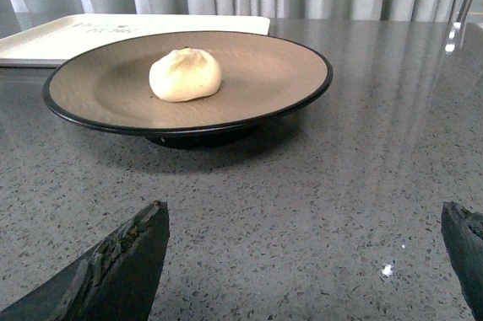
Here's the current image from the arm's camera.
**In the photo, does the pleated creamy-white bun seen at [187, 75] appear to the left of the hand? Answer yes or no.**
yes

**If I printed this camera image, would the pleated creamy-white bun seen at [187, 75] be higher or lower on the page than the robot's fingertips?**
higher

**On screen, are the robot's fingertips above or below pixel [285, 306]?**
above

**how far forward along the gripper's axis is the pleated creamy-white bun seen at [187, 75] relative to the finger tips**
17.9 centimeters

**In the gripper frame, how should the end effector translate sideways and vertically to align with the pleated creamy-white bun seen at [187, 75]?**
7.5 centimeters left and 2.2 centimeters down

